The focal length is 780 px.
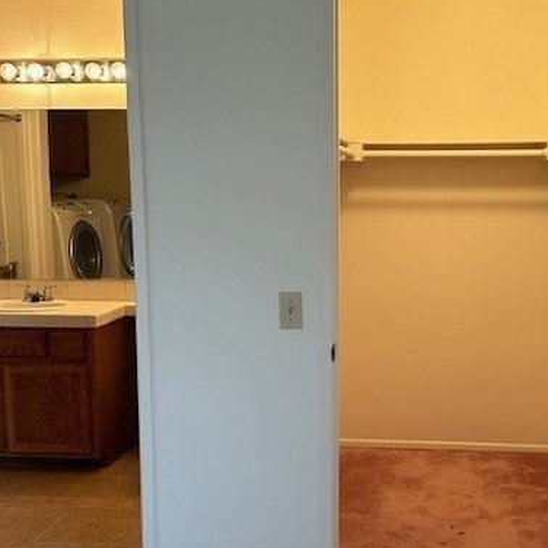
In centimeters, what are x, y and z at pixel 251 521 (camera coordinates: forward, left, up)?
(241, 7, -77)

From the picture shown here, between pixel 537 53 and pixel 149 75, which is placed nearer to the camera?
pixel 149 75

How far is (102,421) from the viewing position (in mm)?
3998

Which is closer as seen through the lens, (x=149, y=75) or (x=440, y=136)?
(x=149, y=75)

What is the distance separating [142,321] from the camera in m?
2.41

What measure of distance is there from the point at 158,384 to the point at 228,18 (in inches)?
43.2

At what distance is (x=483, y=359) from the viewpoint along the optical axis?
4.09 m

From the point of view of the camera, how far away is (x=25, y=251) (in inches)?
176

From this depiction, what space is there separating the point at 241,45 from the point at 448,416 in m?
2.57

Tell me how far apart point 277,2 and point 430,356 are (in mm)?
2390

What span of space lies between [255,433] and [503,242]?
2.15 metres

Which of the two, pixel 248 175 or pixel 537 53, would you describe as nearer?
pixel 248 175

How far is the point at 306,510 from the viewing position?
237 centimetres

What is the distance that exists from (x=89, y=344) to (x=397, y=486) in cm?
164

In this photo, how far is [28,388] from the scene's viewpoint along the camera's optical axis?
13.0 ft

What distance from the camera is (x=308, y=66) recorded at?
2.25 meters

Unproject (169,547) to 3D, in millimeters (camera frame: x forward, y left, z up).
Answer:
(2464, 329, -865)

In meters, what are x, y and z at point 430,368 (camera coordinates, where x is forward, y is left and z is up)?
(4.15, -0.85, -0.51)

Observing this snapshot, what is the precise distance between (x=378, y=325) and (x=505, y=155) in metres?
1.10

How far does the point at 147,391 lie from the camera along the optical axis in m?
2.43

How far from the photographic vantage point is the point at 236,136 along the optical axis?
2.31m
